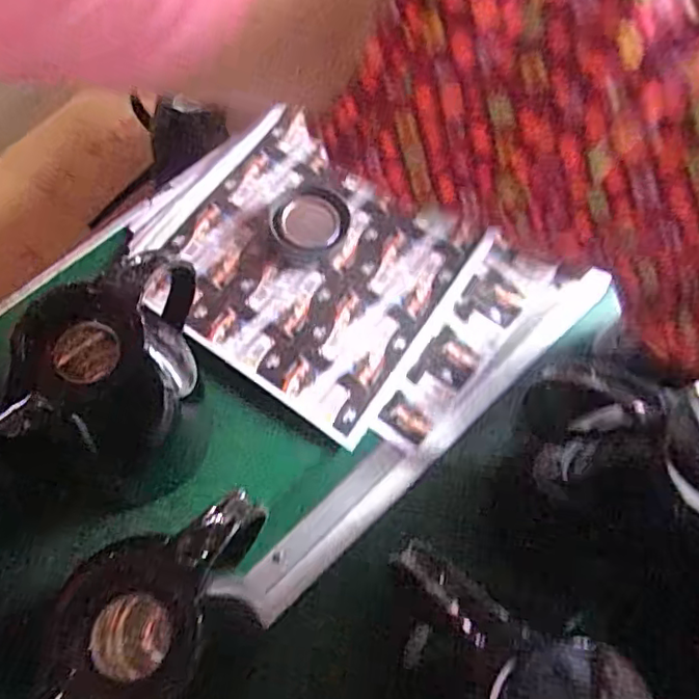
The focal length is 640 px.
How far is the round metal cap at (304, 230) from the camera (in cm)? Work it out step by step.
Edge pixels: (268, 223), (350, 223)
True size ≈ 7.2 cm
Size in the image = 350 - 268 = 82 px
Depth = focal length * true size / size in the image = 640 * 7.2 / 82 = 56.2 cm
